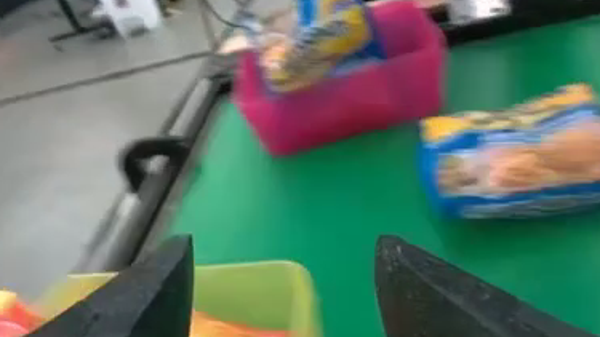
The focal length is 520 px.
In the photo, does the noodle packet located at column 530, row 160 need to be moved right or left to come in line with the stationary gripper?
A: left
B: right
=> A
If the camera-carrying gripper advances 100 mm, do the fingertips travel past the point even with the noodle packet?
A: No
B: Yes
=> A
